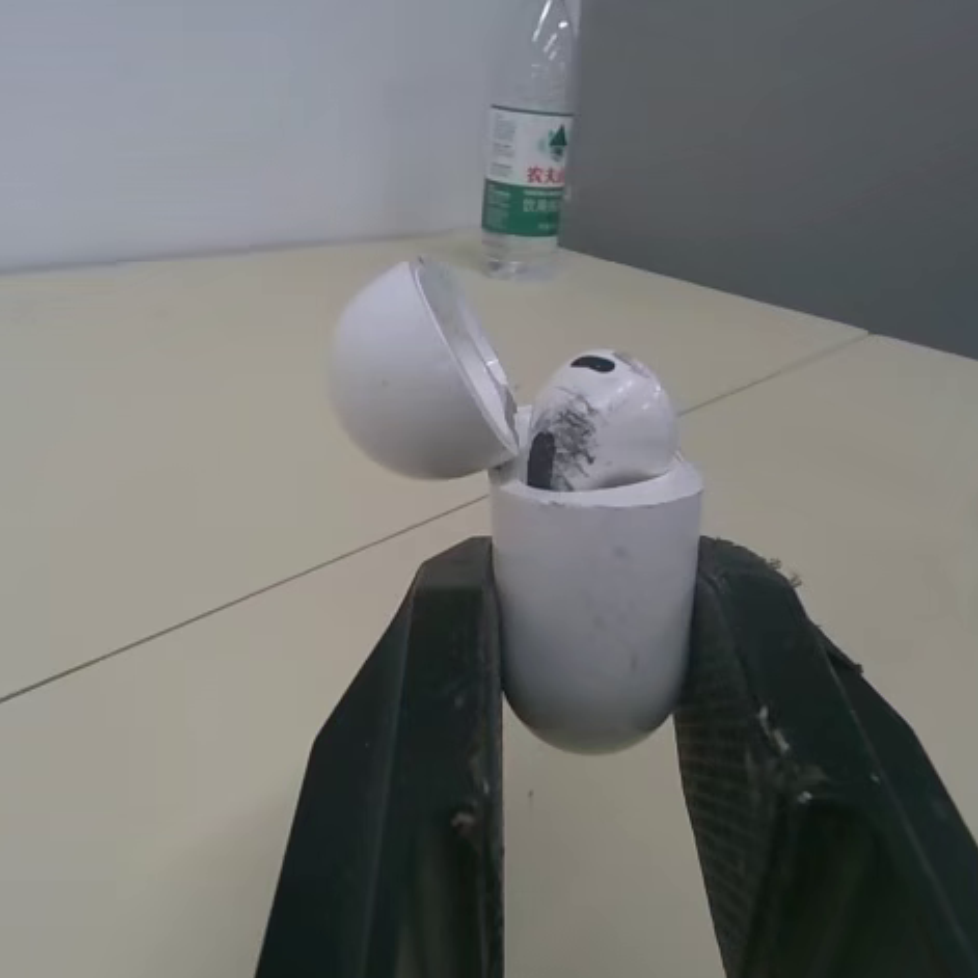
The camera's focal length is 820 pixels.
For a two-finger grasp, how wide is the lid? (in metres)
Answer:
0.015 m.
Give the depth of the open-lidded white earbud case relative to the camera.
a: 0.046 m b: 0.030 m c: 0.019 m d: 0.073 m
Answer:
d: 0.073 m
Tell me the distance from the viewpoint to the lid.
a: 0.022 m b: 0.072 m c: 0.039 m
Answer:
b: 0.072 m
